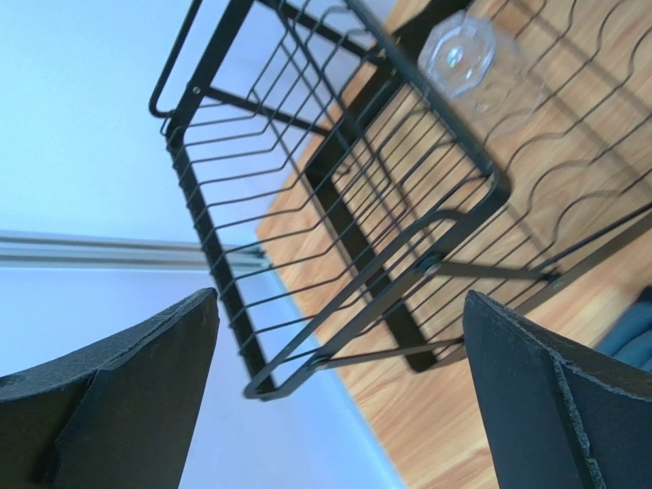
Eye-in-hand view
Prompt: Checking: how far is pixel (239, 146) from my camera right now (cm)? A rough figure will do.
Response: 58

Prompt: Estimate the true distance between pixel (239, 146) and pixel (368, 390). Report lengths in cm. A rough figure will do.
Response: 35

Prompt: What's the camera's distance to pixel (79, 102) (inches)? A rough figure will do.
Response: 18

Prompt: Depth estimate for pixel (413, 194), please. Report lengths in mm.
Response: 502

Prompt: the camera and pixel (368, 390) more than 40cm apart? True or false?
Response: True.

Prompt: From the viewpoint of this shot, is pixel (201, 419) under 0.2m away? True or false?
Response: False.

